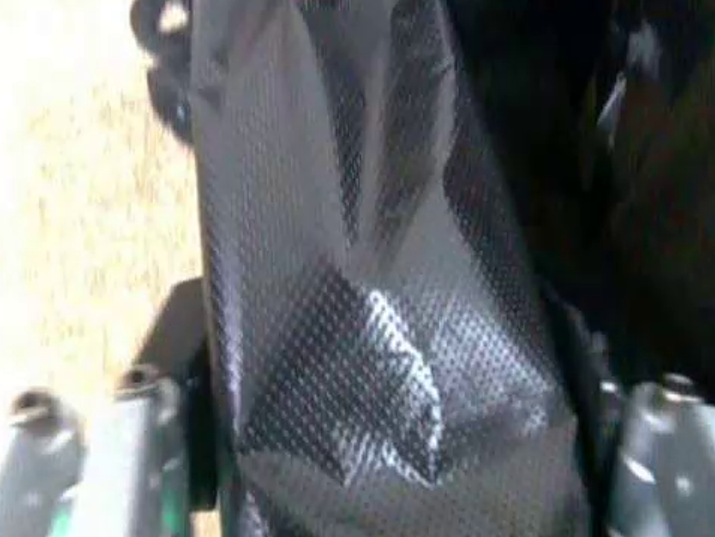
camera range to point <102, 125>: 34 cm
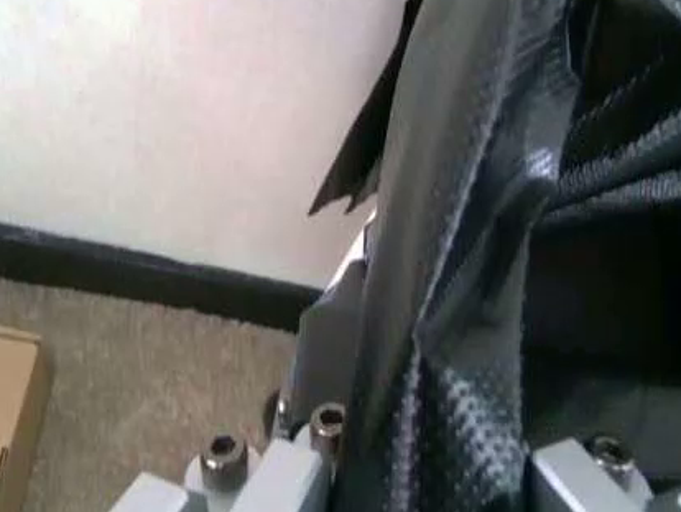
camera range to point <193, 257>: 49 cm
